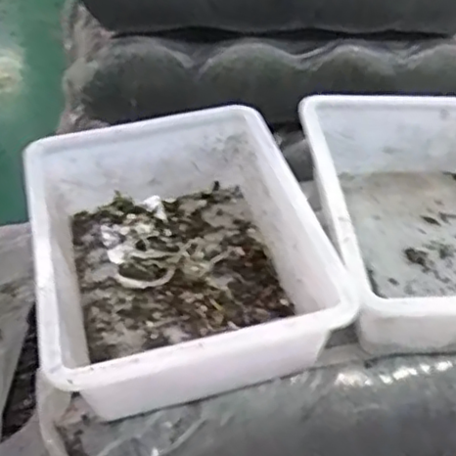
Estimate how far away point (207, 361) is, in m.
0.67
